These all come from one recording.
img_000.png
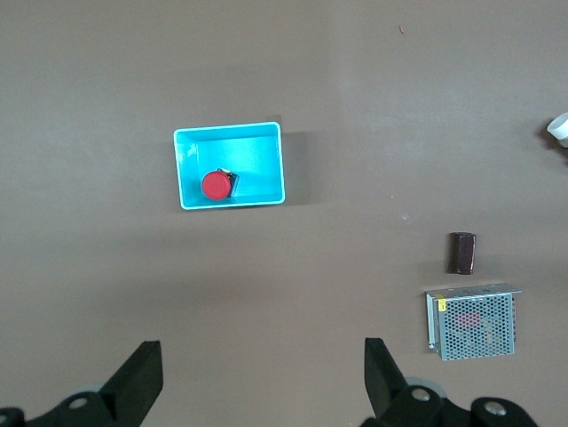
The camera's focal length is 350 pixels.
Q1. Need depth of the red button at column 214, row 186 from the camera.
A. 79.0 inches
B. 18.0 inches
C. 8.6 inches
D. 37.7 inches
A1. B

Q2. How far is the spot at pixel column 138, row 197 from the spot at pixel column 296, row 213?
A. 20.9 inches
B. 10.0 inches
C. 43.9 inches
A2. B

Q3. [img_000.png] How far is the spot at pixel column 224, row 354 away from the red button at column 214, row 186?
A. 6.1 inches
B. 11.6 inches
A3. B

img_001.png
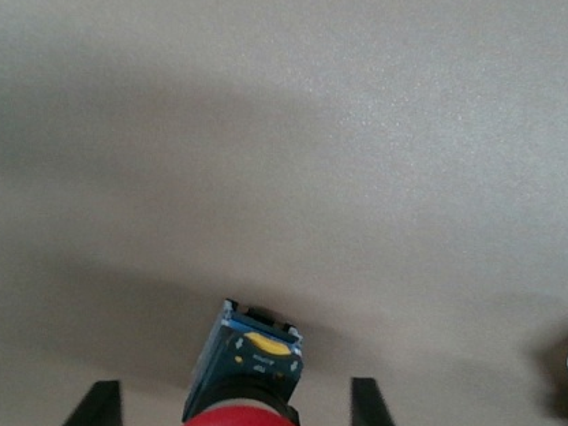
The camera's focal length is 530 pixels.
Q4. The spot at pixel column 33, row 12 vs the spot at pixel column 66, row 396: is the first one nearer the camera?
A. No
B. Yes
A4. B

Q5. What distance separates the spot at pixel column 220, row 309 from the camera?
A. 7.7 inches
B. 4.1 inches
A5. A

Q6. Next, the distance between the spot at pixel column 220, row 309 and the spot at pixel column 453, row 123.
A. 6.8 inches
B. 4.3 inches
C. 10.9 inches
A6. B

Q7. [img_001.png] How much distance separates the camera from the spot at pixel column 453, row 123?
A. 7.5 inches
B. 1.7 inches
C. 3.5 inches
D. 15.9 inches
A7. A

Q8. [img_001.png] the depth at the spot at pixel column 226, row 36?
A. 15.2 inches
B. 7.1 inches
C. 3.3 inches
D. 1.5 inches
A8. B

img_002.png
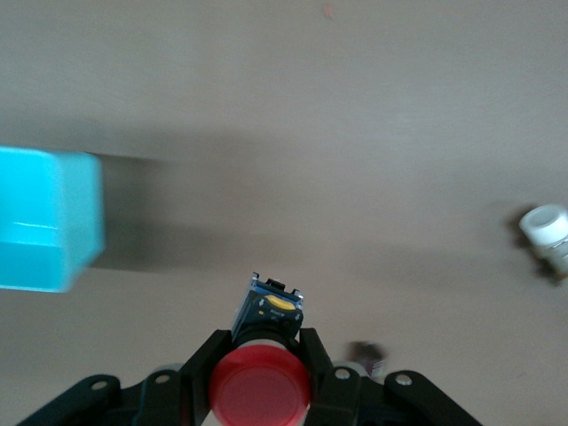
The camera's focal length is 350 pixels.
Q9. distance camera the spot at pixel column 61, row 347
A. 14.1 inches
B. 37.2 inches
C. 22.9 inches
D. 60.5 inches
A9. A

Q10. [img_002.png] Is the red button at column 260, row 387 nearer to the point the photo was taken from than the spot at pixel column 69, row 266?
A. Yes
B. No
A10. A

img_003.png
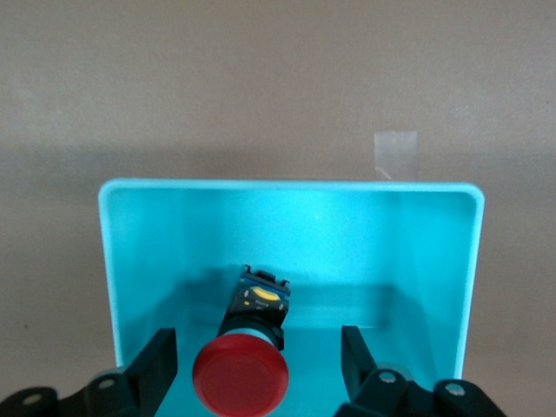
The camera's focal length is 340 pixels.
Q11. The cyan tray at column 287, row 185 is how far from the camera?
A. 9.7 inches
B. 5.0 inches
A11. B

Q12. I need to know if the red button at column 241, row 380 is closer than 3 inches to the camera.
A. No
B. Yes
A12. A

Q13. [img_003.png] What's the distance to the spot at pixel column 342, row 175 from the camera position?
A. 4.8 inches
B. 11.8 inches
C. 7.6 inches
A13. C

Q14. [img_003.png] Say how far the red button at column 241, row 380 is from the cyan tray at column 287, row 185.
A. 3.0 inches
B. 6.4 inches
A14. A

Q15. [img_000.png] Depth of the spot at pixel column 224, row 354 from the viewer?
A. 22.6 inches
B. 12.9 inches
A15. A

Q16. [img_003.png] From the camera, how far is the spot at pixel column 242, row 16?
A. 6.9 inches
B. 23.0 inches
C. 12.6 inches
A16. A

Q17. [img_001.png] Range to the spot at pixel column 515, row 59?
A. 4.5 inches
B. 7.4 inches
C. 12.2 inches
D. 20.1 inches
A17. B

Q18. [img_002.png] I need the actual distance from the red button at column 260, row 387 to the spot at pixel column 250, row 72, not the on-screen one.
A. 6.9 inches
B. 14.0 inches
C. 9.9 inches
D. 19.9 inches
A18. C

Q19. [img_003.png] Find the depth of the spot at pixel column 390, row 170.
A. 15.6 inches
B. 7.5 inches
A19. B

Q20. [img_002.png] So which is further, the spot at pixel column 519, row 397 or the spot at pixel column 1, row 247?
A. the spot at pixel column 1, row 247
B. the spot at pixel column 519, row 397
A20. B

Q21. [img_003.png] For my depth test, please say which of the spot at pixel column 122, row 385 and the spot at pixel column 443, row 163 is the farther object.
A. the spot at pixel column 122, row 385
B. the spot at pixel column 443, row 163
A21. B

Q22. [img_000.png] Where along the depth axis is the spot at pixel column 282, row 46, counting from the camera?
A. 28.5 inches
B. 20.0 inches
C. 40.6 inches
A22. B

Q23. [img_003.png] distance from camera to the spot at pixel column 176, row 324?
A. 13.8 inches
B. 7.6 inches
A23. B

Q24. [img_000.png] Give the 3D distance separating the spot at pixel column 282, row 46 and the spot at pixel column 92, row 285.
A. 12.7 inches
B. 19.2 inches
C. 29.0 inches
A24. B

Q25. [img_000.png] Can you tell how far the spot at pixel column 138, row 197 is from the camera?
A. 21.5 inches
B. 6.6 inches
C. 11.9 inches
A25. A

